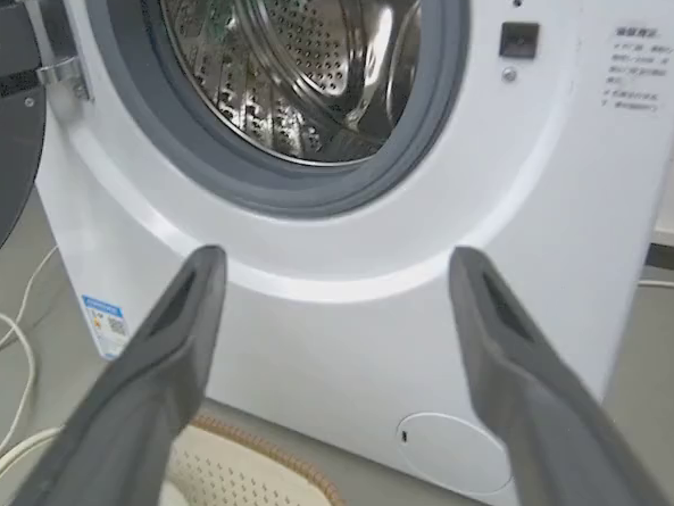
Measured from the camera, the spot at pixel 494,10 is 34 cm away.
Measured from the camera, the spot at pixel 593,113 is 33 cm away.
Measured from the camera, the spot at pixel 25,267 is 103 cm away.
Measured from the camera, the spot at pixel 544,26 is 33 cm away.
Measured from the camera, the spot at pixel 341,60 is 79 cm away.
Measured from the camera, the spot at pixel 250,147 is 57 cm away.
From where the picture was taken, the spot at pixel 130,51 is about 50 cm away.
